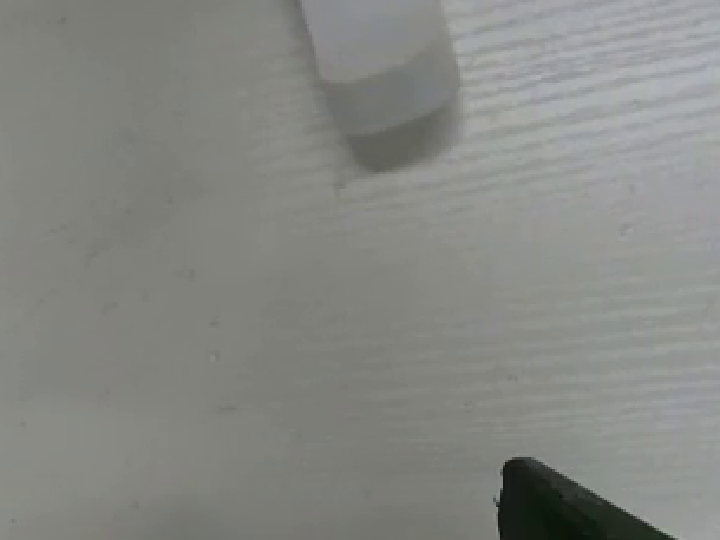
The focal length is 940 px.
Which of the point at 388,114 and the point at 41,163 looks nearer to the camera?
the point at 388,114

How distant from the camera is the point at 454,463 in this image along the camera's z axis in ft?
0.758

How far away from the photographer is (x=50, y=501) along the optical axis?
0.798 ft

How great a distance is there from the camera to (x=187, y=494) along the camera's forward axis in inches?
9.40

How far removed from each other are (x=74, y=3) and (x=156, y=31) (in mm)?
24

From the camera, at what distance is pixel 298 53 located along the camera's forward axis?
239mm

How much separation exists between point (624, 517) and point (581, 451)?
4.52 inches

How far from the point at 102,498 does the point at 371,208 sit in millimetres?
105

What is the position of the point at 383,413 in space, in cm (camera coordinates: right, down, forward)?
(0.6, 3.6, 23.3)

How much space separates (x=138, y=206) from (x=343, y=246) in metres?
0.055

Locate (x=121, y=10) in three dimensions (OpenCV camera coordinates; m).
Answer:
(-0.062, -0.067, 0.244)

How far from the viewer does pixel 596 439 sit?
227 mm

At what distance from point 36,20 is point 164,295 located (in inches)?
3.20

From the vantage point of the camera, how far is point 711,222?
22.6 cm

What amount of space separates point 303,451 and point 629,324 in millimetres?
85

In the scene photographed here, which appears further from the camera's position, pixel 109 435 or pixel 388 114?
pixel 109 435

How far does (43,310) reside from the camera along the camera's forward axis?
24.5 centimetres

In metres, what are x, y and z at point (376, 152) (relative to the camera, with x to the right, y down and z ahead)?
(0.004, -0.029, 0.236)

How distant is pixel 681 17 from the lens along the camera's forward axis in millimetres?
228

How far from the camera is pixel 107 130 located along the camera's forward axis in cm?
24.4
